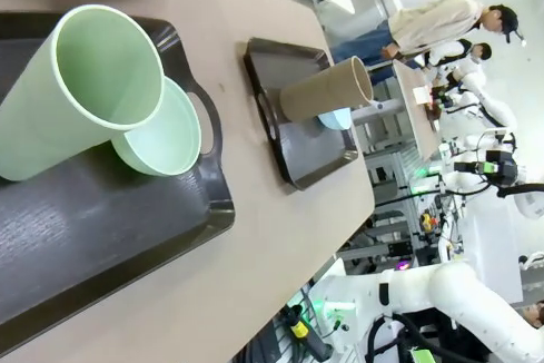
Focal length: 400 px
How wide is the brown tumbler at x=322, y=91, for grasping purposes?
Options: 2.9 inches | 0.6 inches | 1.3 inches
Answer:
2.9 inches
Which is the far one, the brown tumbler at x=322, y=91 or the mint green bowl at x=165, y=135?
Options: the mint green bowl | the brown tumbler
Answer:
the brown tumbler
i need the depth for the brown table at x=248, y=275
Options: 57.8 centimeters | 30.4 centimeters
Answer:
57.8 centimeters
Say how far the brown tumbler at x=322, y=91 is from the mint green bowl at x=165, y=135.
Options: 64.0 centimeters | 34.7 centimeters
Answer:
34.7 centimeters
